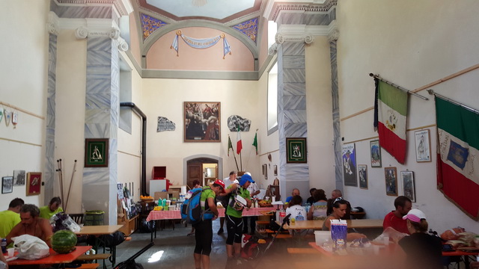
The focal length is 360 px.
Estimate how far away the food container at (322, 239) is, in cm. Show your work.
Opposite edges: (314, 238), (330, 238)
Actual size ≈ 21.0 cm
Size in the image = 330 − 314 = 16 px
Depth = focal length × actual size ÷ size in the image = 360 × 21.0 ÷ 16 = 472.5 cm
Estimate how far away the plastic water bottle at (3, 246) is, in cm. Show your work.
Opposite edges: (3, 238), (3, 253)
Actual size ≈ 19.8 cm
Size in the image = 253 − 238 = 15 px
Depth = focal length × actual size ÷ size in the image = 360 × 19.8 ÷ 15 = 475.2 cm
